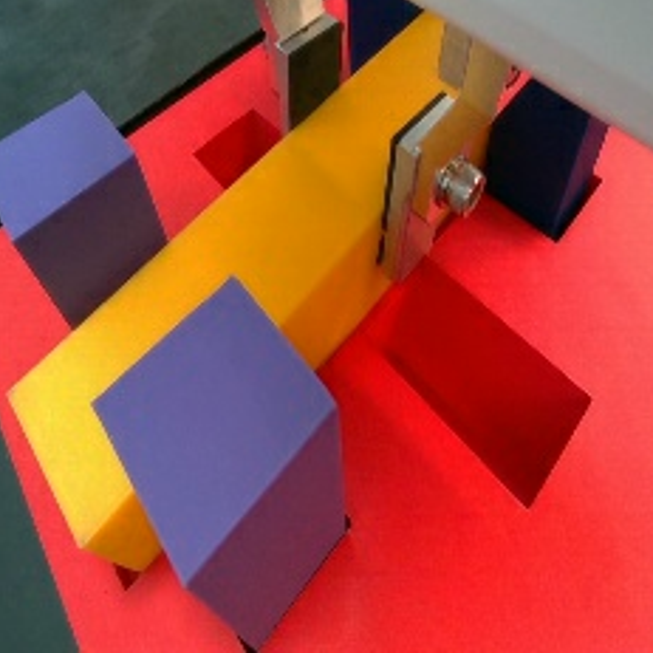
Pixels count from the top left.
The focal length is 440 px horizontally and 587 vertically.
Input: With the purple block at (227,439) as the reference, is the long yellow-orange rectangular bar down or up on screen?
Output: up
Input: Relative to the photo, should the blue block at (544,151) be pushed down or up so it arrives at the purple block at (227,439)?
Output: down
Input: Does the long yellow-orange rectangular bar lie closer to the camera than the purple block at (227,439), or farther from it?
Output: farther
